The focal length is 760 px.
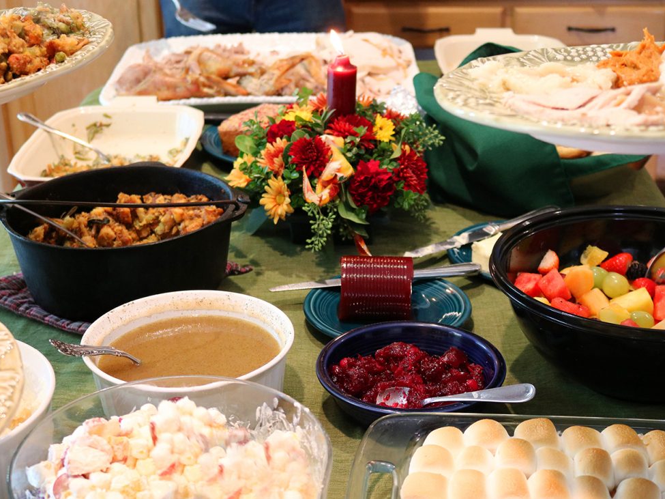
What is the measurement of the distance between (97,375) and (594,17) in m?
3.94

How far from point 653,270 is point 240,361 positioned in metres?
0.66

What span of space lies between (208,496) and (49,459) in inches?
7.1

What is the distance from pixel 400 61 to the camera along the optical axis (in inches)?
99.2

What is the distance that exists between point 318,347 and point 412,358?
21 cm

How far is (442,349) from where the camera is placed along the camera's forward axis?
1153 mm

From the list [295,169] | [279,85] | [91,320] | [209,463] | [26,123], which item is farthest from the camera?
[26,123]

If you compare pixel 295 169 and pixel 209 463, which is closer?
pixel 209 463

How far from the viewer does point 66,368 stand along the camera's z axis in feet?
3.87

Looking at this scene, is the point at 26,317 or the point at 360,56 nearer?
the point at 26,317

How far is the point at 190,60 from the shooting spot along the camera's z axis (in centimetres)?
241

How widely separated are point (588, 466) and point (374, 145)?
824 millimetres

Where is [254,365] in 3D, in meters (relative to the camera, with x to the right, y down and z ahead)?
(-0.11, 0.16, 1.07)

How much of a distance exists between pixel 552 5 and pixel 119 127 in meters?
3.03

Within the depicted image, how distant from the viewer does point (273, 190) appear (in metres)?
1.49

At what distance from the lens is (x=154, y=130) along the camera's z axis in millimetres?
2050

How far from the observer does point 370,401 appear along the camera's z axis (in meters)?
1.04

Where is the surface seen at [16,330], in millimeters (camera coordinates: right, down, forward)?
(-527, 135, 1269)

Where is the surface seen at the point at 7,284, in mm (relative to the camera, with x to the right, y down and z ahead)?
(-581, 63, 1361)

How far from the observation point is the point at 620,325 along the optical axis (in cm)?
98

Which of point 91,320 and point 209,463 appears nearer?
point 209,463

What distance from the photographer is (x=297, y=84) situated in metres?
2.28

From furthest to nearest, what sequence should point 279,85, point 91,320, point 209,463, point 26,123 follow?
point 26,123, point 279,85, point 91,320, point 209,463
